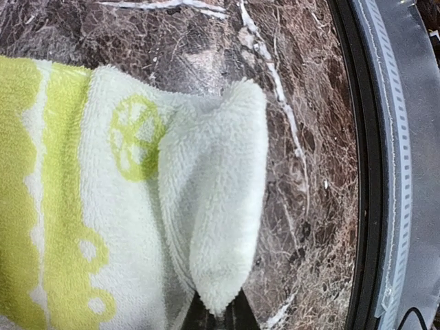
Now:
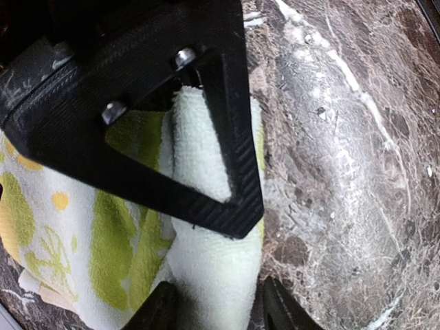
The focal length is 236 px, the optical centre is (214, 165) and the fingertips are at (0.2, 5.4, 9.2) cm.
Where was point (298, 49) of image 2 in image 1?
[245, 50]
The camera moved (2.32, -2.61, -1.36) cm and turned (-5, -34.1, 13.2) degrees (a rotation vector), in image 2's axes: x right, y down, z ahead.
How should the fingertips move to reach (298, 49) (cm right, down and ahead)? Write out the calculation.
Same point in image 1: (245, 50)
Lens distortion: large, but it mostly cancels out here
With the camera's turn undone = (245, 50) rotated by (5, 34.1, -13.2) degrees = (383, -40)
Parallax in y = -40 − 49 = -89 px
Pixels from centre = -40 − 165 = -205 px
Depth = (focal length × move down − pixels from centre × move ahead) ÷ parallax = (236 × (-2.61) − (-205) × (-1.36)) ÷ (-89) = (-615.96 − 278.8) ÷ (-89) = -894.76 ÷ (-89) = 10.1 cm
Right of the camera ≈ 4.1 cm
Down from the camera ≈ -5.7 cm
Offset = (right, down, depth) − fingertips = (4.1, -5.7, 10.1) − (0.2, 5.4, 9.2) = (3.9, -11.1, 0.9) cm
Between the fingers? no
